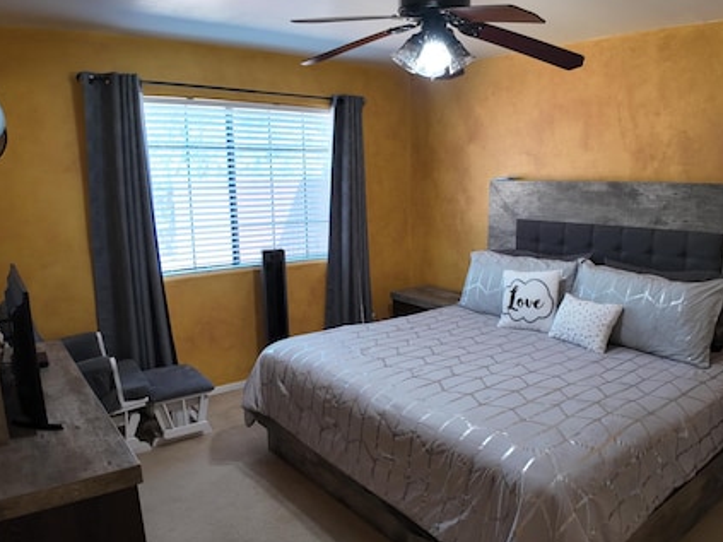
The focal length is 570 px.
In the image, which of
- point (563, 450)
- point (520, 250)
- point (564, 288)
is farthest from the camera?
point (520, 250)

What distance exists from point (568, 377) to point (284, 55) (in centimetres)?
313

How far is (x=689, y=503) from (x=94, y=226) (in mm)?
3657

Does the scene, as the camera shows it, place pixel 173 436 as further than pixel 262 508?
Yes

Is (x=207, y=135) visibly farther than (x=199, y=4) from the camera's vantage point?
Yes

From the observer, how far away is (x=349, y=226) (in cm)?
469

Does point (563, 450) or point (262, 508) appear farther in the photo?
point (262, 508)

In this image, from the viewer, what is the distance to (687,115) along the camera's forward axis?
3170 millimetres

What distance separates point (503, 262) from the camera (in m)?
3.80

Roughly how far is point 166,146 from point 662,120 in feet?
10.5

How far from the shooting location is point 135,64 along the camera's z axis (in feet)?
12.6

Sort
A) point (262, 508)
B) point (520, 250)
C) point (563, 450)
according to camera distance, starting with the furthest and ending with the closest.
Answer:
point (520, 250) > point (262, 508) > point (563, 450)

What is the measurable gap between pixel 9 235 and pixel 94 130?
31.1 inches

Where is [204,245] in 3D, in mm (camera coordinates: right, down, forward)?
(-1119, -182, 4316)

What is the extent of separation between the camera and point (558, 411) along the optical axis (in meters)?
2.21

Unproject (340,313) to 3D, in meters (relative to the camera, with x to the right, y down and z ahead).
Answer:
(-0.16, 0.36, 4.78)

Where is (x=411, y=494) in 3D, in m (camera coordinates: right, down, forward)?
(0.20, 0.89, 2.25)

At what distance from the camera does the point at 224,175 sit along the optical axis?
432 centimetres

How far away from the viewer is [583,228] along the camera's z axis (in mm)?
3675

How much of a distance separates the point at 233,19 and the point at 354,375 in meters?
2.12

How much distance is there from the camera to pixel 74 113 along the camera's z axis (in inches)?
148

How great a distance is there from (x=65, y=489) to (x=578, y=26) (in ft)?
10.8

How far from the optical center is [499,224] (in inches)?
169
